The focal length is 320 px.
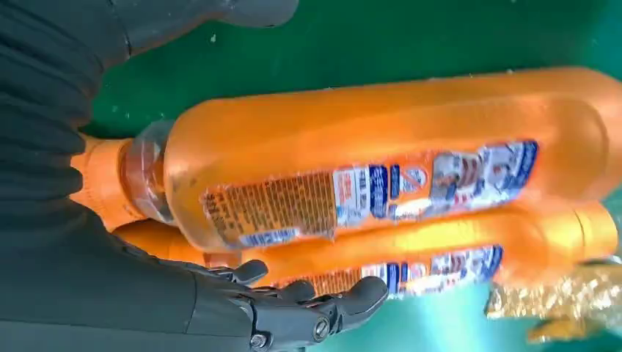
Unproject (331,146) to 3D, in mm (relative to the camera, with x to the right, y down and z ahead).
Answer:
(10, -15, 149)

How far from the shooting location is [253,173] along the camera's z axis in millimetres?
152

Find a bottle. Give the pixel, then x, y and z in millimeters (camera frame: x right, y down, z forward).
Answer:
(382, 162), at (34, -8, 151)

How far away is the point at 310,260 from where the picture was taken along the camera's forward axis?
0.703ft

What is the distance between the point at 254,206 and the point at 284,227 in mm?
22

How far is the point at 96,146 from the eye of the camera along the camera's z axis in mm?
189

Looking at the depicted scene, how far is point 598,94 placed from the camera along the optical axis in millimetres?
149

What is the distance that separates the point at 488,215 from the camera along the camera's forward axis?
0.703 ft

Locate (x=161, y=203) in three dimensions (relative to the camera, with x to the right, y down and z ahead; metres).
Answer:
(-0.084, 0.014, 0.177)

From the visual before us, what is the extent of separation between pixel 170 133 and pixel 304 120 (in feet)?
0.229

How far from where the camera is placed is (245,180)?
0.153m

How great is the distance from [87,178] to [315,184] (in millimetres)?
133

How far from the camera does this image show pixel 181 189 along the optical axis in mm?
156

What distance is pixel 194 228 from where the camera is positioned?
168 mm

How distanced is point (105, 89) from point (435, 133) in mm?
194
